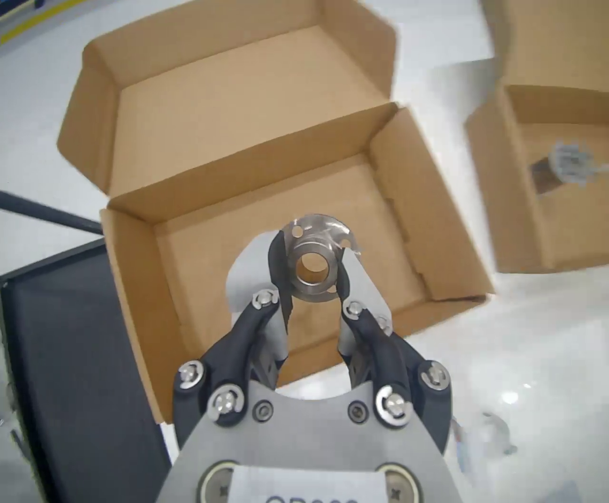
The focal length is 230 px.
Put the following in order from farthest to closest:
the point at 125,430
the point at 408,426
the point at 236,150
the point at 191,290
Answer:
the point at 125,430
the point at 191,290
the point at 236,150
the point at 408,426

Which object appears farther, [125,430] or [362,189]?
[125,430]

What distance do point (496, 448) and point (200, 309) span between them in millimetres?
395

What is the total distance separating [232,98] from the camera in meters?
0.260

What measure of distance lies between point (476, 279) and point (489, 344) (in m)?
0.123

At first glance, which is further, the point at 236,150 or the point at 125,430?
the point at 125,430

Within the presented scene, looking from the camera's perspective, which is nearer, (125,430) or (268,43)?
(268,43)

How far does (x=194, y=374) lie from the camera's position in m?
0.073

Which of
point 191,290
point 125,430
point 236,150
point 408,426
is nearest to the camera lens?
point 408,426

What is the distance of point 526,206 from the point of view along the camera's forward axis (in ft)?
0.718

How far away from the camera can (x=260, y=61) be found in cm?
27.7

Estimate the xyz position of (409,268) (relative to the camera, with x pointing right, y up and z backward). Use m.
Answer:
(0.126, -0.019, -0.269)

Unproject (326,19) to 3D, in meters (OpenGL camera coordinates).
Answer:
(0.030, 0.306, -0.281)

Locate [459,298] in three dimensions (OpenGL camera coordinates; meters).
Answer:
(0.164, -0.048, -0.234)

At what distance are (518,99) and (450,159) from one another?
0.323ft

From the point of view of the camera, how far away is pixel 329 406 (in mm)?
62

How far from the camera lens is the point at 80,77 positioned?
0.221 m

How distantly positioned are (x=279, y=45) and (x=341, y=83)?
11.7 centimetres

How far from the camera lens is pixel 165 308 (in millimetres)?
247

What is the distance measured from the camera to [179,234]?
0.275 metres

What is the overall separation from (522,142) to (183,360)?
0.511 meters

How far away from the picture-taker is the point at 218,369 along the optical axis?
0.241 feet

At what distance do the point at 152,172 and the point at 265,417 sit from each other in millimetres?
247
